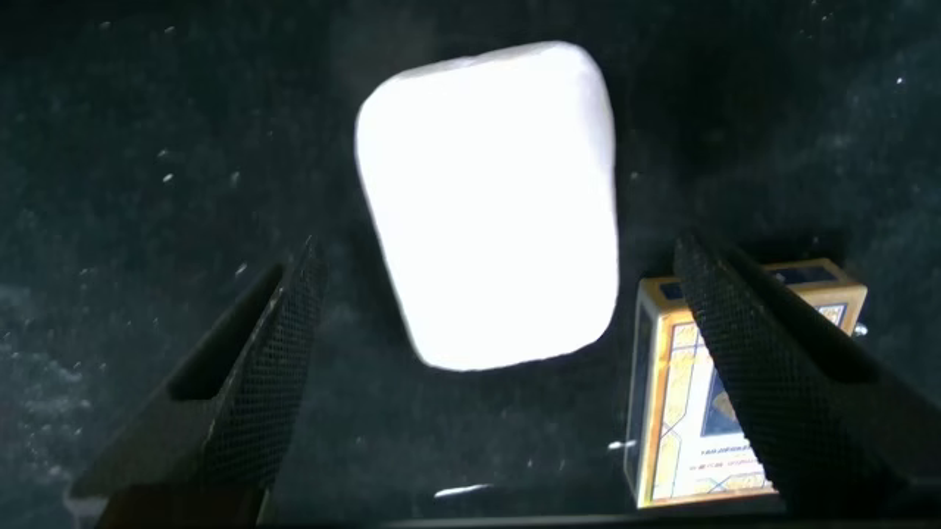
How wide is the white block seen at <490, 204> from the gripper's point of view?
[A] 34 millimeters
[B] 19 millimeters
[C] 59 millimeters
[C] 59 millimeters
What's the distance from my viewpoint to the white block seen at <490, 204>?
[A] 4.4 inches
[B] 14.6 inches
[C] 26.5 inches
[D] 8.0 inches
[A] 4.4 inches
